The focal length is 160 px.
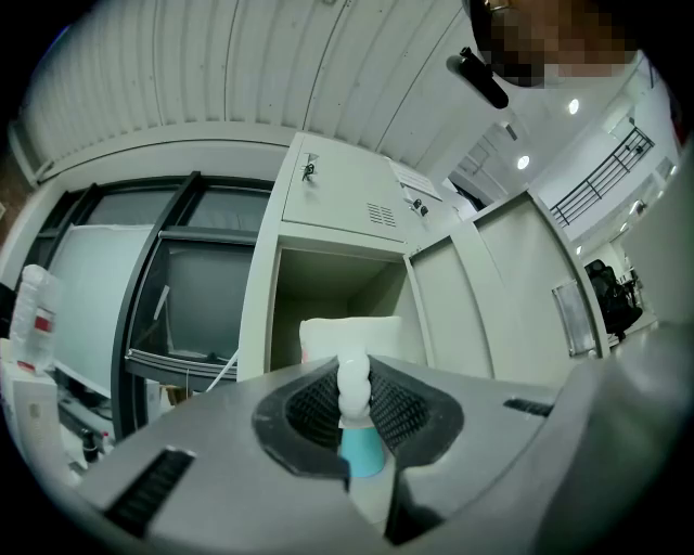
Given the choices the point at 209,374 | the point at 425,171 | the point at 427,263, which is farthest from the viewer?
the point at 425,171

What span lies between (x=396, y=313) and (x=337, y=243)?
21.7cm

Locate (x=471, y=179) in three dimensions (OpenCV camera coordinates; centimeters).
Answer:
(349.2, -277.5, 361.3)

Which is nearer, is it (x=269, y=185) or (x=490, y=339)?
(x=490, y=339)

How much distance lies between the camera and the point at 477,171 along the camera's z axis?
136.43 inches

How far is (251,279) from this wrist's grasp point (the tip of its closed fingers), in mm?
174

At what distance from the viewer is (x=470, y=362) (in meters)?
0.200

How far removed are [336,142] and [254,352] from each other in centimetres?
66.8

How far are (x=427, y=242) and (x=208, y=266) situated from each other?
126.3cm

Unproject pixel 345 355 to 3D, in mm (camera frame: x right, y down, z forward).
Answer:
(-2, 59, 116)

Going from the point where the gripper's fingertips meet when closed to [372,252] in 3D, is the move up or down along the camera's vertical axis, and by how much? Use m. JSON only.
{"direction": "up", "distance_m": 0.102}

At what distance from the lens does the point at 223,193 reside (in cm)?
124.4

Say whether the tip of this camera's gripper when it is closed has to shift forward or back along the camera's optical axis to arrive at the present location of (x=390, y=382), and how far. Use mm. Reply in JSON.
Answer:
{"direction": "back", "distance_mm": 24}

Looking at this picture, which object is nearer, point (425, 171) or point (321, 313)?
point (321, 313)

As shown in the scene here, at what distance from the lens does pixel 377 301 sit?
46.2 centimetres

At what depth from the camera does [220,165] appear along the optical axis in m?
1.075

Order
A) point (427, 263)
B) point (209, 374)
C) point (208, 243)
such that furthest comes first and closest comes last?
1. point (208, 243)
2. point (209, 374)
3. point (427, 263)

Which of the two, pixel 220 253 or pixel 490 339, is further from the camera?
pixel 220 253

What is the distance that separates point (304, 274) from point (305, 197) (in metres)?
0.191

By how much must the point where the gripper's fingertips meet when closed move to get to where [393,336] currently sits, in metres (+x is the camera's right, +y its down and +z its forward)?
(0.031, -0.001, 0.024)

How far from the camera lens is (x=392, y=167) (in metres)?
0.537

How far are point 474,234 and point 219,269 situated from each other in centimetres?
128.5

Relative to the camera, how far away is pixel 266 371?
6.60 inches

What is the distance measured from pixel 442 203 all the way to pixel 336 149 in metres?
0.444

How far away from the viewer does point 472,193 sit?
393.3 centimetres

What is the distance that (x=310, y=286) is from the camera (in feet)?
1.630

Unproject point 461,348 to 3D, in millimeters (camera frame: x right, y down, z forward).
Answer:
(179, 114, 217)
